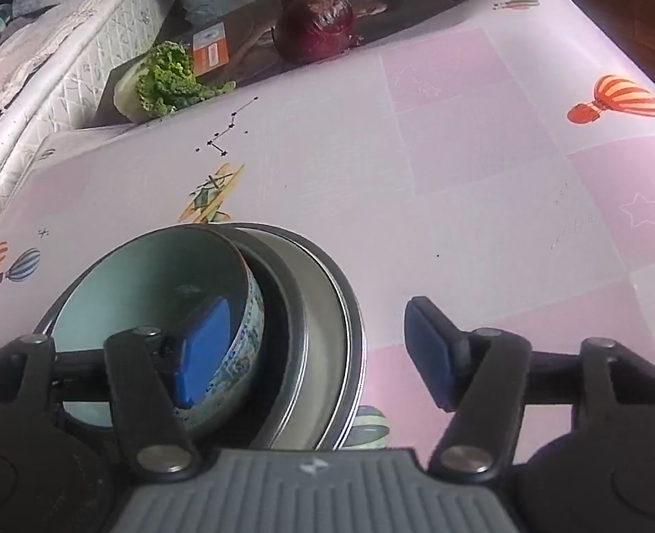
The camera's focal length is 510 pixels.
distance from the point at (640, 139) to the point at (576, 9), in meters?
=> 0.273
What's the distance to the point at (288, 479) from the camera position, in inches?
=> 2.3
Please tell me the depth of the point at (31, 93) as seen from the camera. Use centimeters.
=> 73.9
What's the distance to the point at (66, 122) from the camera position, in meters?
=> 0.859
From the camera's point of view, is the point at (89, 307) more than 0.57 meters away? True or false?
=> false
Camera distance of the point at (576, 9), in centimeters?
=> 46.6
